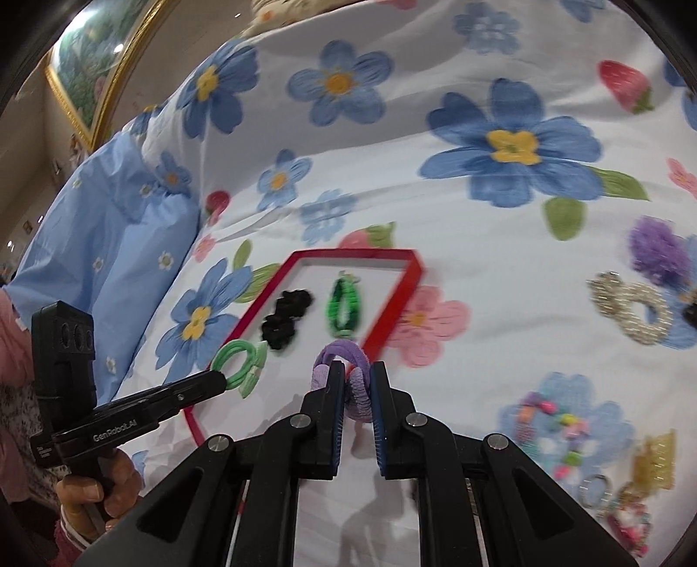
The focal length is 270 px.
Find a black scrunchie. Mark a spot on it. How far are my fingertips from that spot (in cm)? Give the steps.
Where the fingertips would meet: pixel (356, 373), depth ≈ 12.9 cm
Black scrunchie: pixel (291, 305), depth ≈ 32.3 cm
Forward = object depth - fingertip depth = 32.3 - 12.9 = 19.4 cm
Right of the fingertips ≈ -7.8 cm
Down from the fingertips ≈ -2.8 cm
Distance = √(forward² + right² + down²) = √(19.4² + (-7.8)² + (-2.8)²) = 21.1 cm
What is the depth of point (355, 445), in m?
0.189
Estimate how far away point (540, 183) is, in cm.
24.6
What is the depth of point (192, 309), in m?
0.475
